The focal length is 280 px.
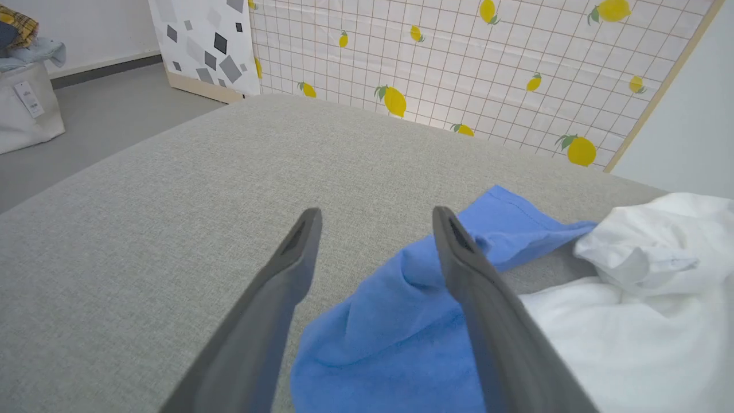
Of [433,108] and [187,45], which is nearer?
[433,108]

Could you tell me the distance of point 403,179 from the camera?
30.3 cm

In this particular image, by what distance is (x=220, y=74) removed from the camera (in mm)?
1182

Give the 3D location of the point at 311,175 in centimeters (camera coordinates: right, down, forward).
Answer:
(-5.6, -2.1, 29.4)

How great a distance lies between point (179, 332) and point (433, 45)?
35.60 inches

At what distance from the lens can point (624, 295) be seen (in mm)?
195

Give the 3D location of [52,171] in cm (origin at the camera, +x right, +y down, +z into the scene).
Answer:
(-96.9, -7.1, 81.9)

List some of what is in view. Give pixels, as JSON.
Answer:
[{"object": "blue cloth", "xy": [401, 338]}]

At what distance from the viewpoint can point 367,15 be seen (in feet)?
2.789

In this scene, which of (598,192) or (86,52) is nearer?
(598,192)

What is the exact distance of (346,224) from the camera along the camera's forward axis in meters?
0.243

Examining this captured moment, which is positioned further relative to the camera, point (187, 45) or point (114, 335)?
point (187, 45)

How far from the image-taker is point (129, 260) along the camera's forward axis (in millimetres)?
201

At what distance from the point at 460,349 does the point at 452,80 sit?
855 millimetres

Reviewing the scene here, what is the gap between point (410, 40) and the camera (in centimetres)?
84.4

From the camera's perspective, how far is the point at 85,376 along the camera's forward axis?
0.144m

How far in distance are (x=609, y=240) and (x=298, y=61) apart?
1061 mm

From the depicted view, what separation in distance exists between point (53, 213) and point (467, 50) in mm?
915
